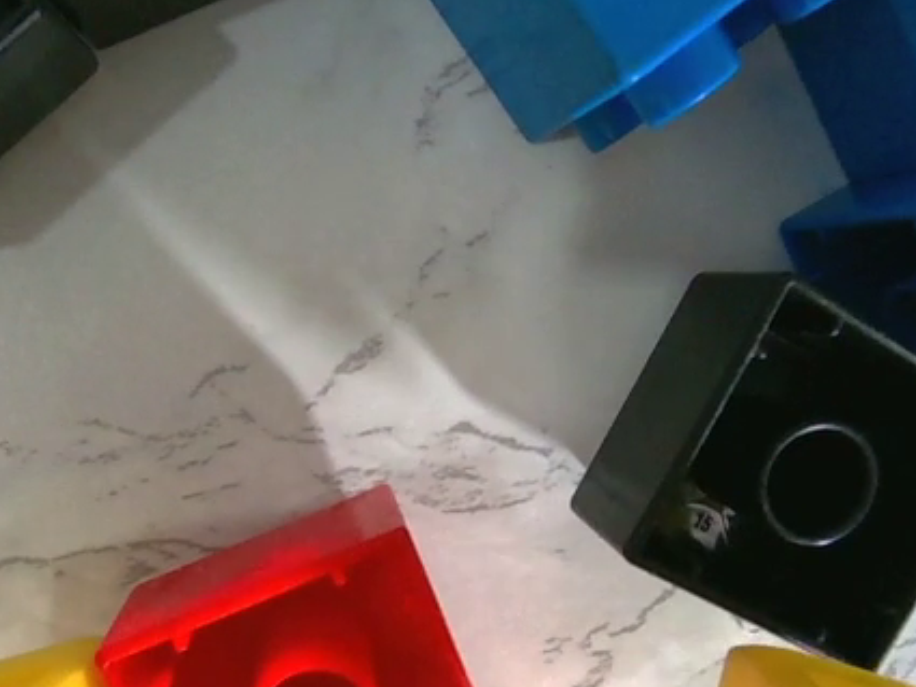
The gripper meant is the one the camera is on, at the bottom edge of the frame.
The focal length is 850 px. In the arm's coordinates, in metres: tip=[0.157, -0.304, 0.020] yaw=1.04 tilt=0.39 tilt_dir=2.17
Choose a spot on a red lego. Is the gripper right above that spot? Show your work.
Red lego: at (285, 675)
Going straight down, the gripper lands at: (428, 685)
Gap right in the image ≈ -0.015 m
Gap up in the image ≈ 0.006 m
Image right, in the arm's axes = (cos(yaw), sin(yaw)) = (cos(1.04), sin(1.04)) = (0.506, 0.862)
Image up, in the arm's axes = (-sin(yaw), cos(yaw)) = (-0.862, 0.506)
Move = gap right × image right + gap up × image up = -0.015 × (0.506, 0.862) + 0.006 × (-0.862, 0.506) = (-0.013, -0.010) m
Target = tip + move = (0.157, -0.304) + (-0.013, -0.010) = (0.144, -0.314) m
Distance to move = √((-0.013)² + (-0.010)²) = 0.016 m
Lined up (within 0.02 m)? 0.016 < 0.02, so yes
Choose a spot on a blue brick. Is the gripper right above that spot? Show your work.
Blue brick: at (602, 18)
Going straight down, the gripper lands at: (428, 685)
Gap right in the image ≈ 0.010 m
Gap up in the image ≈ 0.065 m
Image right, in the arm's axes = (cos(yaw), sin(yaw)) = (cos(1.04), sin(1.04)) = (0.506, 0.862)
Image up, in the arm's axes = (-sin(yaw), cos(yaw)) = (-0.862, 0.506)
Move = gap right × image right + gap up × image up = 0.010 × (0.506, 0.862) + 0.065 × (-0.862, 0.506) = (-0.051, 0.042) m
Target = tip + move = (0.157, -0.304) + (-0.051, 0.042) = (0.106, -0.262) m
Distance to move = √((-0.051)² + 0.042²) = 0.066 m
Lined up (within 0.02 m)? 0.066 ≥ 0.02, so no
